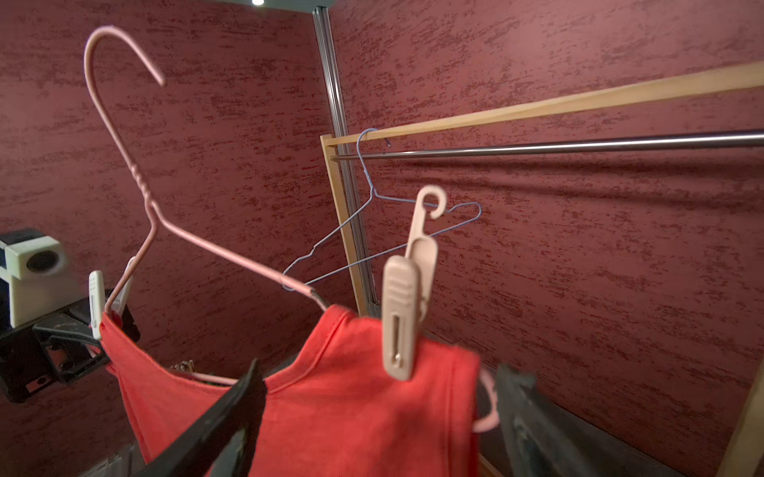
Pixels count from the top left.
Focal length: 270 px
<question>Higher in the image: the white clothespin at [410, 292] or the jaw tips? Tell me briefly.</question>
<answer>The white clothespin at [410, 292] is higher in the image.</answer>
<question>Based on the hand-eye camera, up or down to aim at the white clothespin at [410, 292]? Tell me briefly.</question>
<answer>That's a move up.</answer>
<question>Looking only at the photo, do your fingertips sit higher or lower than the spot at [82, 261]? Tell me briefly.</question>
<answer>In the photo, the fingertips appear lower than the spot at [82, 261].</answer>
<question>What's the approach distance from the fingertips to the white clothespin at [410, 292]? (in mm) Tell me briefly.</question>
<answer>About 15 millimetres along the axis.</answer>
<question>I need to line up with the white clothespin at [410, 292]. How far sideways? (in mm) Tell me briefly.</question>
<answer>11 millimetres right, roughly.</answer>
